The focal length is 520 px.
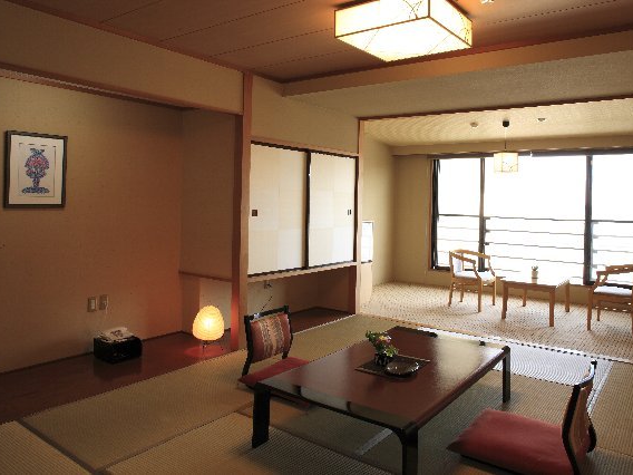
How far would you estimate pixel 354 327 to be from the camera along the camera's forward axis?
5.68 m

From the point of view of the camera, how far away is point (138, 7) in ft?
10.6

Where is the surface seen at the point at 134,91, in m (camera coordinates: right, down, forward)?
(-1.33, -1.06, 3.84)

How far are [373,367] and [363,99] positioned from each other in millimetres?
2894

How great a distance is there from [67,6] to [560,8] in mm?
2983

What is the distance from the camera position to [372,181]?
8.39 meters

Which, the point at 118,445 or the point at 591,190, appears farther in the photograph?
the point at 591,190

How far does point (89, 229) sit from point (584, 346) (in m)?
4.76

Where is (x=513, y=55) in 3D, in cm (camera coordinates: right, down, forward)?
(138, -128, 365)

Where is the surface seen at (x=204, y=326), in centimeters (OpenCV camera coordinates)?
(-99, 79, 466)

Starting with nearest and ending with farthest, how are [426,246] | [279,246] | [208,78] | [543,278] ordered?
1. [208,78]
2. [279,246]
3. [543,278]
4. [426,246]

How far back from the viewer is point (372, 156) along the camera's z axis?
835 cm

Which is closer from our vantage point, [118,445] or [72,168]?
[118,445]

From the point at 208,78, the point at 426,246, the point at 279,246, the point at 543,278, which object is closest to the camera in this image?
the point at 208,78

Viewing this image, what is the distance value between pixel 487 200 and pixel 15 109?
6.62 m

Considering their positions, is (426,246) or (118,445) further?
(426,246)

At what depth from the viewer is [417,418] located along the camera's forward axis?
2.43m

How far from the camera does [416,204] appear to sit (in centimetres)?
889

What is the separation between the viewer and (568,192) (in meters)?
7.62

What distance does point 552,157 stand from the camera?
7.65 meters

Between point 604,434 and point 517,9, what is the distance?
262cm

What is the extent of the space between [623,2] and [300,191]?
3220 mm

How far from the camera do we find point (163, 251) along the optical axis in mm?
5143
